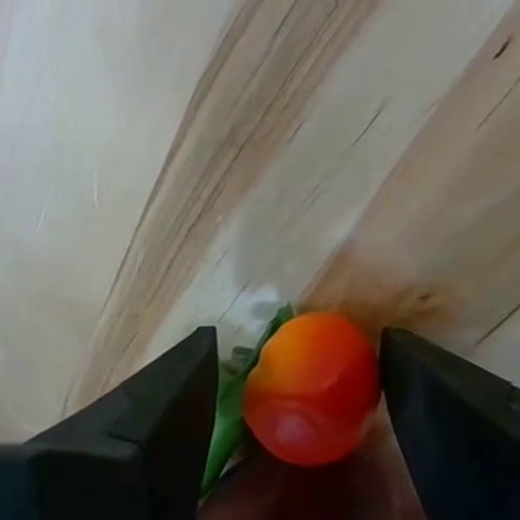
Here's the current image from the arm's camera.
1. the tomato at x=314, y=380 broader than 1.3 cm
Yes.
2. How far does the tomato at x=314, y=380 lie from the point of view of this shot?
Roughly 3.8 in.
